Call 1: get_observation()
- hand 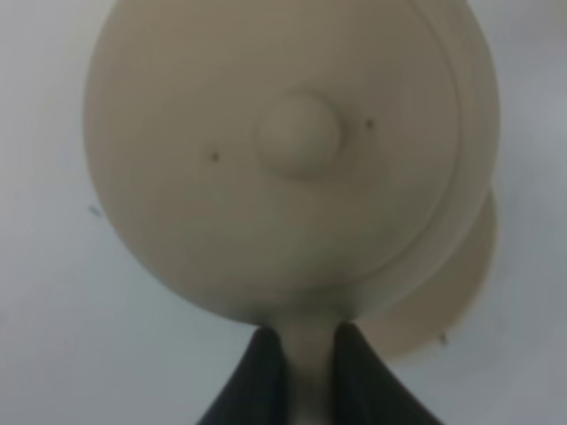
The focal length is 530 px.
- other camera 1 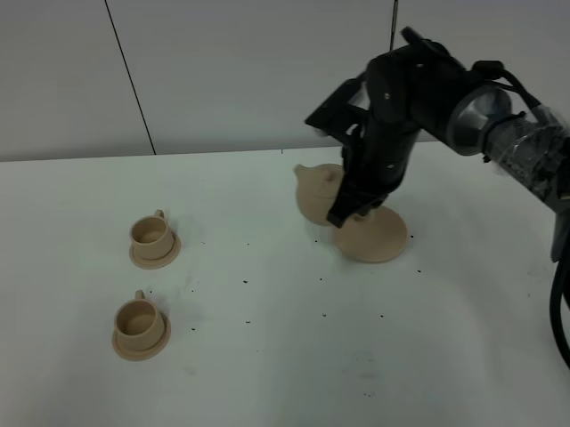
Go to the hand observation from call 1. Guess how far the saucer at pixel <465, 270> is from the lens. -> 22.5 cm
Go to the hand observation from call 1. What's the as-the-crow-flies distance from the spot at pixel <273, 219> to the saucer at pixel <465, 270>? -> 12.3 cm
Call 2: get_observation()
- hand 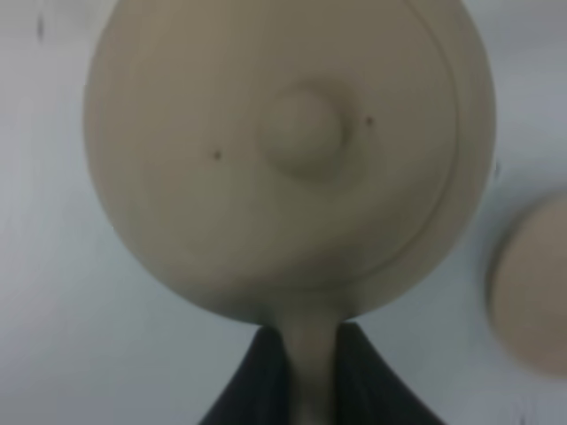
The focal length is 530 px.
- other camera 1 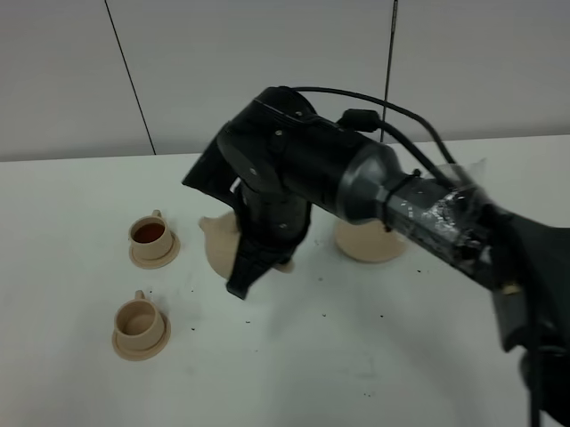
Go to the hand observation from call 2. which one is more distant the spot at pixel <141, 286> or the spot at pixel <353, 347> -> The spot at pixel <141, 286>
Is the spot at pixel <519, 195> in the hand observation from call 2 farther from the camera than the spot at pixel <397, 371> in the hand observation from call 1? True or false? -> True
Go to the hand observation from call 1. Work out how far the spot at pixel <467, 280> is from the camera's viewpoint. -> 22.6 cm
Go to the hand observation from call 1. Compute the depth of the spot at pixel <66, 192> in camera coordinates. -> 20.5 cm
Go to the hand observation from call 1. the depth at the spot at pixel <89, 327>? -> 21.2 cm
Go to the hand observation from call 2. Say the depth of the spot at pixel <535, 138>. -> 27.1 cm
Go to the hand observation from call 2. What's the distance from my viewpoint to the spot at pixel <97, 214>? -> 22.9 cm
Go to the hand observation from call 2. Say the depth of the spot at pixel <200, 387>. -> 25.0 cm
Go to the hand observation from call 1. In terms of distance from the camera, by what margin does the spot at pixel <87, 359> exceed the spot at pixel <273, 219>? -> 7.9 cm
